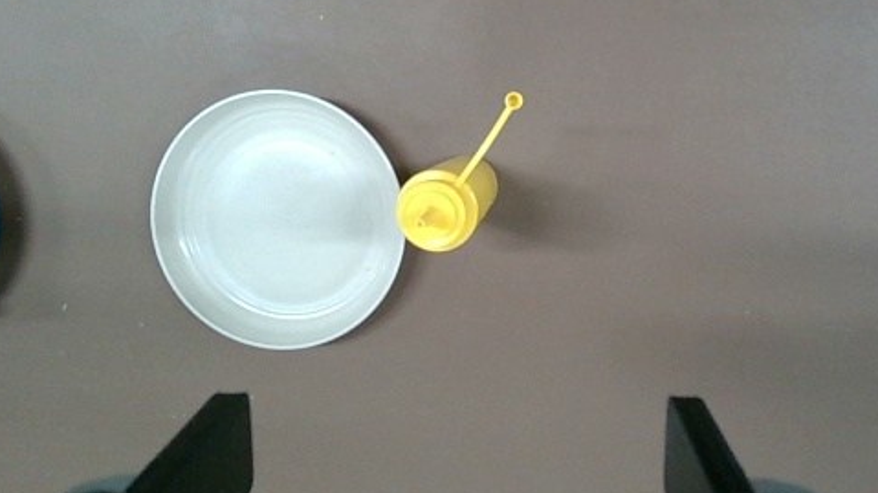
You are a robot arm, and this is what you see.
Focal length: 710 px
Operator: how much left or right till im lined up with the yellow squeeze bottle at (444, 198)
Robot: 25 mm to the left
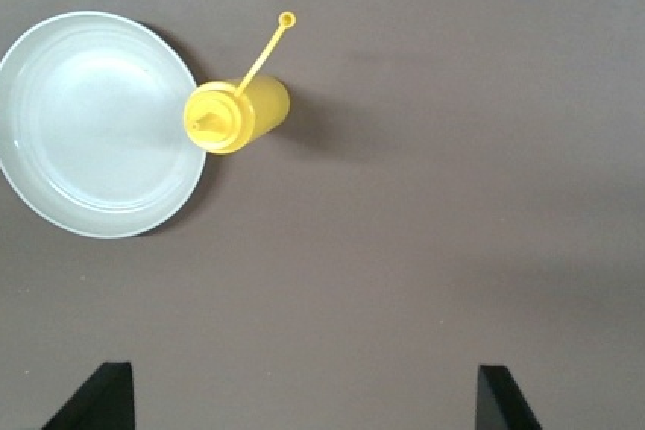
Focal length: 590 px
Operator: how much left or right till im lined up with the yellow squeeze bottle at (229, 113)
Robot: 62 mm to the left
